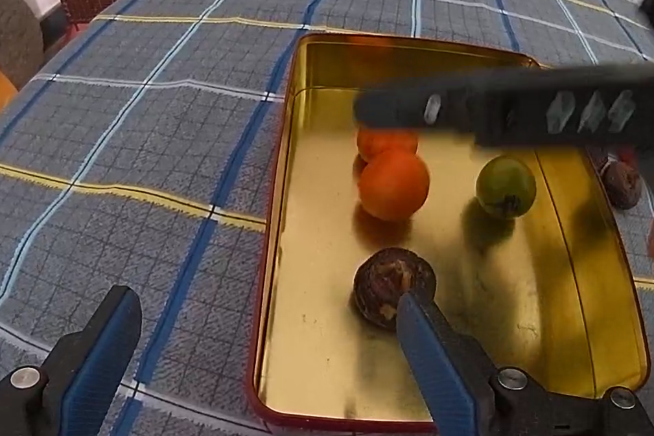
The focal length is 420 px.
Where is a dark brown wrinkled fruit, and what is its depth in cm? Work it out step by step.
Location: (388, 273)
Edge pixels: (359, 312), (424, 259)
Span in pixels = √((424 - 359)² + (312 - 259)²) = 84 px
Physical span ≈ 3.9 cm
Depth = focal length × physical span / span in pixels = 420 × 3.9 / 84 = 19.5 cm
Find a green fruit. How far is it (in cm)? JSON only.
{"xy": [506, 183], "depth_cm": 20.4}
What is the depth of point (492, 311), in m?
0.189
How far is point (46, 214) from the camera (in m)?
0.246
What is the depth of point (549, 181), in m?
0.232
